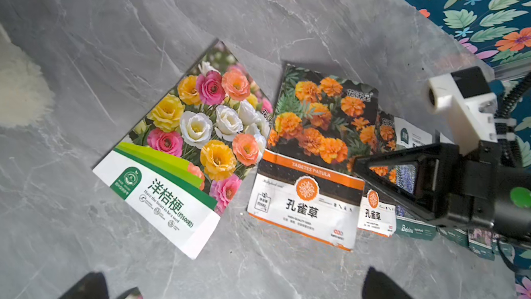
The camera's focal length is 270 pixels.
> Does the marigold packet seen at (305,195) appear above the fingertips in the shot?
yes
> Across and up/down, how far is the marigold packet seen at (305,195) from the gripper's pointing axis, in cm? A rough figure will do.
right 8 / down 11
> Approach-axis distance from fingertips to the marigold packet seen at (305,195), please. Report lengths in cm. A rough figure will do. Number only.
19
